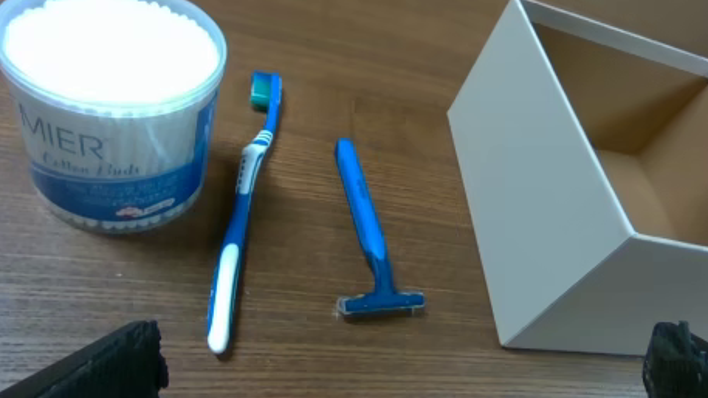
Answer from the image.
**Question:** Going by the picture, should the square cream-white cardboard box located at (600, 264) be shifted left or right to make it more off-centre?
**Answer:** right

**Question:** When the square cream-white cardboard box located at (600, 264) is dragged toward the photo's centre, which side of it trails, left or right?
**Answer:** right

